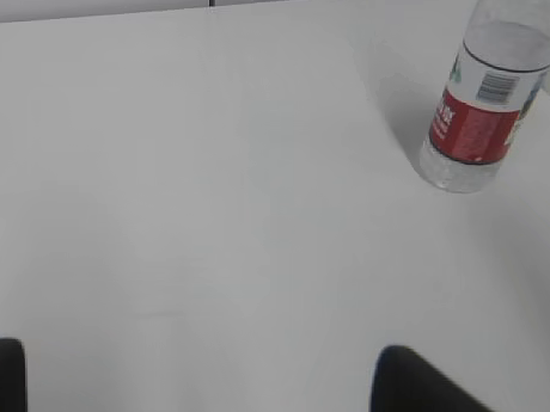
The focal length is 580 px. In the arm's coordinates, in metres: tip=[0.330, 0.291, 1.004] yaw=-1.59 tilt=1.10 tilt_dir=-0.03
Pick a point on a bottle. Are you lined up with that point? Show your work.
Bottle: pixel (521, 22)
Where the gripper would land if lowered vertically: below the picture
Error right in the picture ≈ 0.204 m
Error up in the picture ≈ 0.291 m
Picture right, in the arm's axes = (cos(yaw), sin(yaw)) = (cos(-1.59), sin(-1.59)) = (-0.019, -1.000)
Picture up, in the arm's axes = (-sin(yaw), cos(yaw)) = (1.000, -0.019)
Move = error right × picture right + error up × picture up = 0.204 × (-0.019, -1.000) + 0.291 × (1.000, -0.019) = (0.287, -0.210) m
Target = tip + move = (0.330, 0.291) + (0.287, -0.210) = (0.617, 0.081) m
Distance to move = √(0.287² + (-0.210)²) = 0.356 m
Lined up (within 0.02 m)? 0.356 ≥ 0.02, so no
